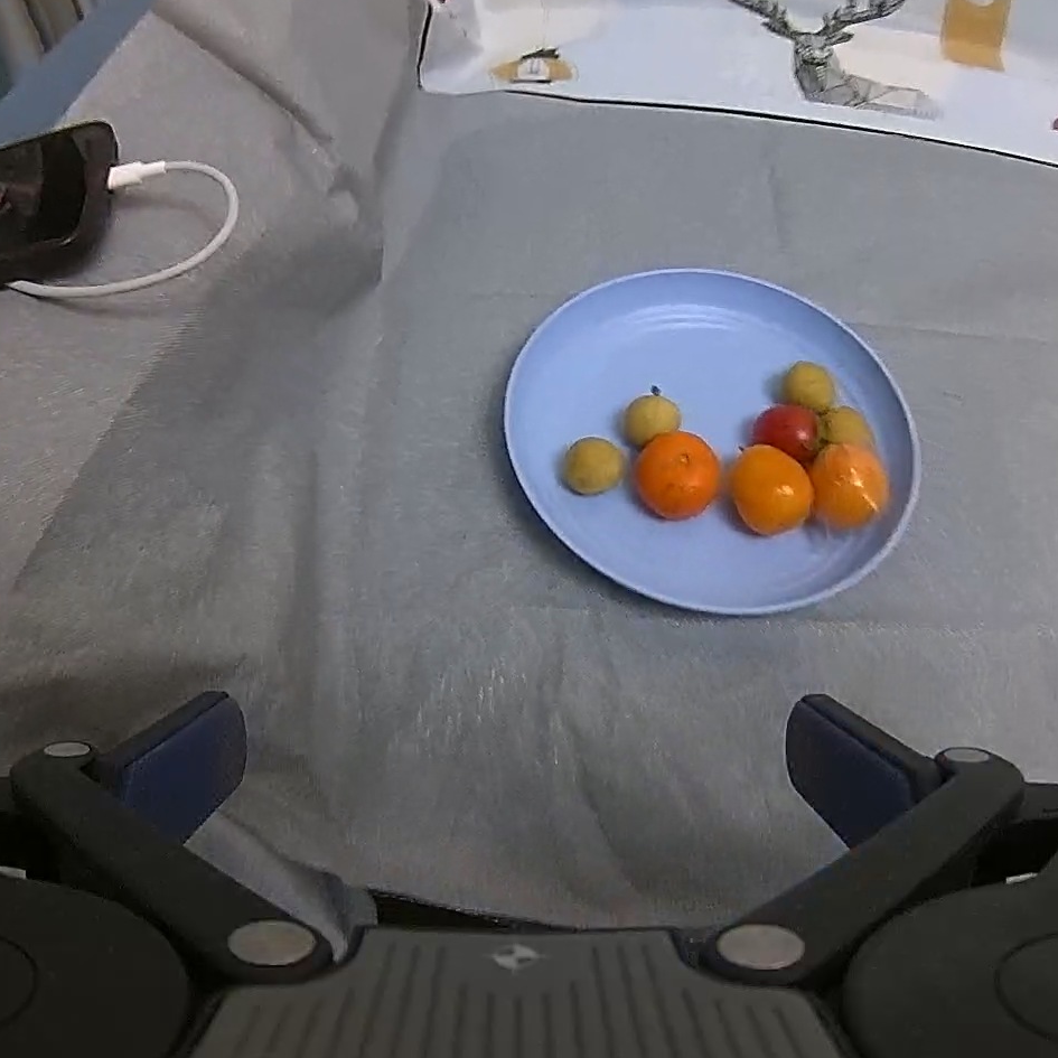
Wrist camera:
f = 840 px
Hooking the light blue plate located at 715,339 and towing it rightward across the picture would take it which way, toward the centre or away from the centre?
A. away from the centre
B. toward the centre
A.
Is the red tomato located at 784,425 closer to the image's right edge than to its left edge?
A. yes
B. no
A.
